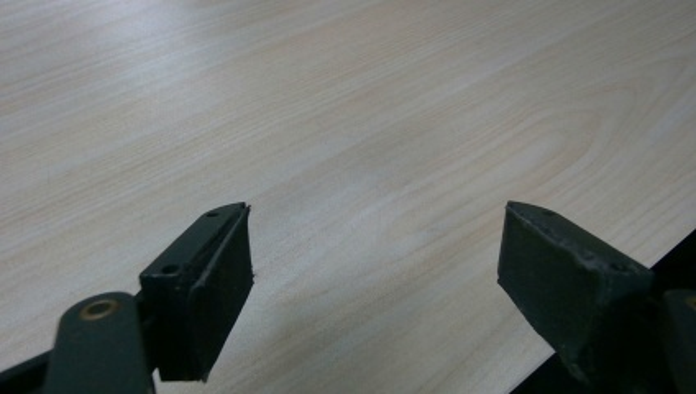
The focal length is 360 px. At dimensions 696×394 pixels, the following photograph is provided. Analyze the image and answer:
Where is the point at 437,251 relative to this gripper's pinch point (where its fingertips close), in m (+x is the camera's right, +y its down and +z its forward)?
(0.025, 0.014, 0.026)

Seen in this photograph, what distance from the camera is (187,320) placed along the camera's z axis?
6.3 cm

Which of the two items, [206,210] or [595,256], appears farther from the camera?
[206,210]

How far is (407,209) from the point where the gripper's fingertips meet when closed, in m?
0.037

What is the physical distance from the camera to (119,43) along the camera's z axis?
0.613ft

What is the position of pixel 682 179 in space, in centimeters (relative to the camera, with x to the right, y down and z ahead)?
(15.0, -0.8, 15.9)

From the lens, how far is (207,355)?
0.230ft

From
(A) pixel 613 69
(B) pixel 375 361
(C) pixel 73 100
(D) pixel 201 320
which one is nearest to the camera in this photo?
(D) pixel 201 320

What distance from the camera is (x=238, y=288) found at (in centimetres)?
8.7

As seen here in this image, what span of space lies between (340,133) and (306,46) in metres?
0.061

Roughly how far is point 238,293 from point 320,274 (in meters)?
0.049

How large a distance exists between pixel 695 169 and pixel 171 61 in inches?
10.12

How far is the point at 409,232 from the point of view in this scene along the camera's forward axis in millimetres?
143

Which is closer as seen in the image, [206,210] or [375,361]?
[375,361]

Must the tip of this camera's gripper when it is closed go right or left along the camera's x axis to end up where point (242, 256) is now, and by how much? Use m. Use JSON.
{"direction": "left", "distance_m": 0.036}

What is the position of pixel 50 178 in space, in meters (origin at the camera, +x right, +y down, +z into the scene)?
(-0.125, -0.008, 0.148)

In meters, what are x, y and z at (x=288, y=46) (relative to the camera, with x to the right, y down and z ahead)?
(-0.032, -0.081, 0.190)

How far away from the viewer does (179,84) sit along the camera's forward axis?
17.5 centimetres

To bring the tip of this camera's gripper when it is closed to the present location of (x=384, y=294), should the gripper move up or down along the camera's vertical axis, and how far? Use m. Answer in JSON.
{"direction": "down", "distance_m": 0.028}

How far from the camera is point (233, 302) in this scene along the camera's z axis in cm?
8.4

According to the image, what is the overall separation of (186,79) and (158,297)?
0.145 m

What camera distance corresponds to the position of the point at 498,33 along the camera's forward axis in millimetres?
201

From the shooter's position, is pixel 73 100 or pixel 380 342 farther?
pixel 73 100

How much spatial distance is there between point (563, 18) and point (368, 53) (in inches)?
4.83

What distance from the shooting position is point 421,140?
6.47 inches

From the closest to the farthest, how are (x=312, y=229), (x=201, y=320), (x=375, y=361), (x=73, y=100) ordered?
(x=201, y=320)
(x=375, y=361)
(x=312, y=229)
(x=73, y=100)
